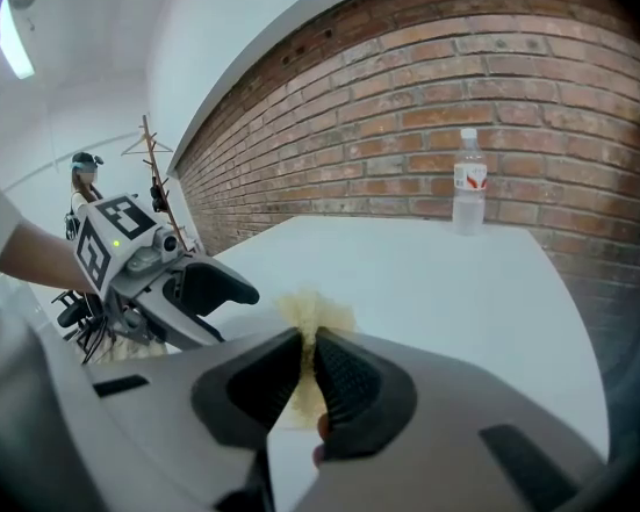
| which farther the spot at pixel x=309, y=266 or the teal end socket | No teal end socket visible. |
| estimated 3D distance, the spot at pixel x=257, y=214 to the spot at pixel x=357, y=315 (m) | 0.897 |
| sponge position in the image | x=307, y=311 |
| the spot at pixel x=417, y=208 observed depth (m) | 0.452 |
